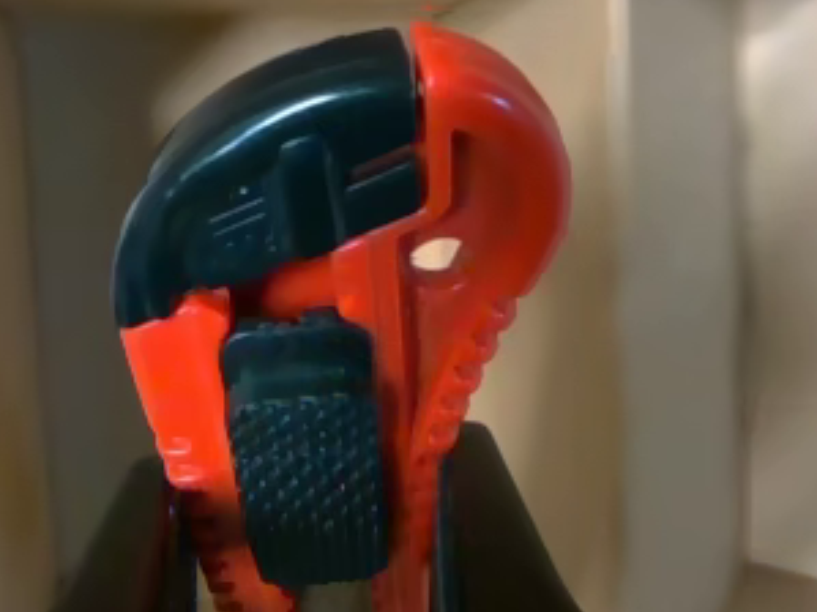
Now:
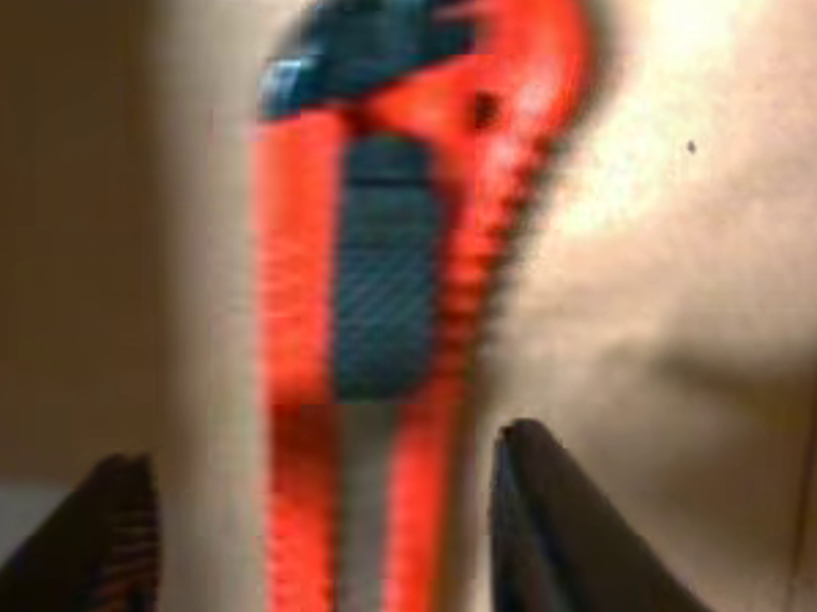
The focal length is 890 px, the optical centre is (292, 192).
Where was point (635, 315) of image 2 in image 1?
hidden
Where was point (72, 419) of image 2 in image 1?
[94, 368]
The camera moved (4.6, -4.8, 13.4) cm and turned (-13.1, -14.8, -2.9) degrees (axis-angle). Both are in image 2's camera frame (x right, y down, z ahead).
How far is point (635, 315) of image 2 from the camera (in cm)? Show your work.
In image 1: hidden, so can't triangulate
Depth by eye ≈ 12.7 cm
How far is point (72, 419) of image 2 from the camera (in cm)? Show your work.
In image 1: (94, 368)
Lens distortion: small
With the camera's turn undone = (94, 368) rotated by (13.1, 14.8, 2.9) degrees = (326, 156)
Disparity in y = 156 - 419 = -263 px
Pixels from centre = 156 - 192 = -36 px
Depth = (focal length · move down - pixels from centre · move ahead) / disparity = (890 · (-4.8) - (-36) · 13.4) / (-263) = (-4272 - (-482.4)) / (-263) = -3789.6 / (-263) = 14.4 cm
